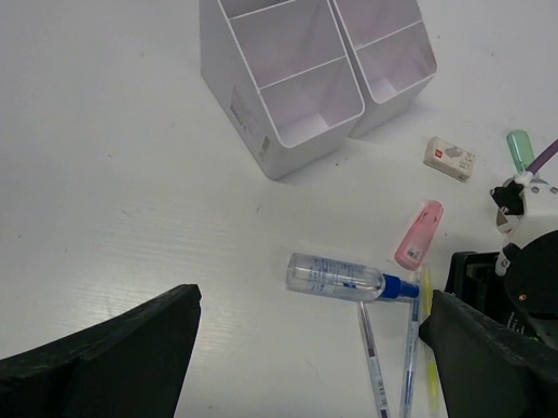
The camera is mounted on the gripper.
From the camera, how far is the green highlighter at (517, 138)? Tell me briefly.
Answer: Somewhere near 52.3 cm.
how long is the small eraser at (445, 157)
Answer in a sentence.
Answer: It comes to about 5.9 cm.
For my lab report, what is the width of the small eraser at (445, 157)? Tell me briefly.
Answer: Around 3.3 cm across.
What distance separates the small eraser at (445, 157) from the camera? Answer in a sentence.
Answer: The depth is 47.4 cm.
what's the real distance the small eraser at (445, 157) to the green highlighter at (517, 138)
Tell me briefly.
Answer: Roughly 12.0 cm in a straight line.
